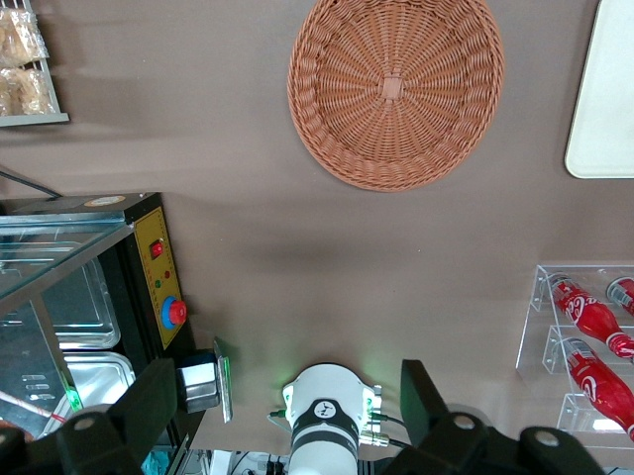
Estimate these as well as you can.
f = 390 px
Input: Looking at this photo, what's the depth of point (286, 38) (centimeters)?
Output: Approx. 56.1 centimeters.
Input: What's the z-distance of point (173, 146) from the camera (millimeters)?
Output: Approx. 631 millimeters.
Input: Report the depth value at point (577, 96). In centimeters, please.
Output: Approx. 56.3 centimeters.
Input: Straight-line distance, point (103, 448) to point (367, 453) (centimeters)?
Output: Approx. 86.9 centimeters.
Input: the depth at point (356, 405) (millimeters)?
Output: Approx. 702 millimeters.
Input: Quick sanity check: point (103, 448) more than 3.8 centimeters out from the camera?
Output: Yes.
